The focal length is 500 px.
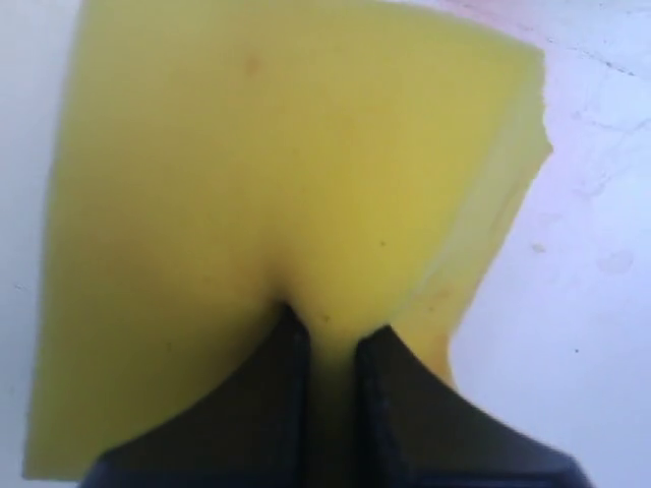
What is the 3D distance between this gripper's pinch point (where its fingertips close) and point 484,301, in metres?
0.071

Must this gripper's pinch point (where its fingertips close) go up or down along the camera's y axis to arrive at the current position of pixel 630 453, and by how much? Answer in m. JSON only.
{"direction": "down", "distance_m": 0.043}

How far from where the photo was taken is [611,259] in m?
0.161

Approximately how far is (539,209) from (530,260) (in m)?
0.017

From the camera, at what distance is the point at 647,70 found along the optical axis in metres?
0.152

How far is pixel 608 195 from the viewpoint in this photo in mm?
158

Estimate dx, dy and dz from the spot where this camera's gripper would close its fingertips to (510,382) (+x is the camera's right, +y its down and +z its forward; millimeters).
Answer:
(61, 20, 50)

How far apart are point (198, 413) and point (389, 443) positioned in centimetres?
2.6

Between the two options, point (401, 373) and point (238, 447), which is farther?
point (401, 373)

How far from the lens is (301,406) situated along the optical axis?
0.268 feet

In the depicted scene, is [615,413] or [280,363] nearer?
[280,363]

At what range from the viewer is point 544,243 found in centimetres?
16.3

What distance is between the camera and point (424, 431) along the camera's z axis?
0.211 ft

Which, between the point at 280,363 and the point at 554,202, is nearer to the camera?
the point at 280,363

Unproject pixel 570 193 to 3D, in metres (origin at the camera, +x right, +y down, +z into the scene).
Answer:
(0.078, -0.009, 0.160)

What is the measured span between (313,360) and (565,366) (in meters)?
0.103

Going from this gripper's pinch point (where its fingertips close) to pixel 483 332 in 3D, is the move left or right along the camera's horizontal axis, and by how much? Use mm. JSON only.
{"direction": "right", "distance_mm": 52}

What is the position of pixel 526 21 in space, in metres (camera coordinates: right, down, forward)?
(0.062, -0.062, 0.154)

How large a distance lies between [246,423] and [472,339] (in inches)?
4.74

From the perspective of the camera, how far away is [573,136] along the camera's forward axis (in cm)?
15.7

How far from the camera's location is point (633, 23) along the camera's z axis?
0.496 feet

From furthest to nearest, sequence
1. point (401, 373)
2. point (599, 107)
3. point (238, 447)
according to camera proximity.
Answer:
point (599, 107), point (401, 373), point (238, 447)

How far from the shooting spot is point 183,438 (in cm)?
6.2

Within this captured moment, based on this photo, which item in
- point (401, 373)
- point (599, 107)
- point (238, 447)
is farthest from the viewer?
point (599, 107)

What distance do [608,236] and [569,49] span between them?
2.34 inches

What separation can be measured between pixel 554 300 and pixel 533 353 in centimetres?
1.9

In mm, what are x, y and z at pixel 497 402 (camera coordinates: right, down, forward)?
(59, 61, 171)
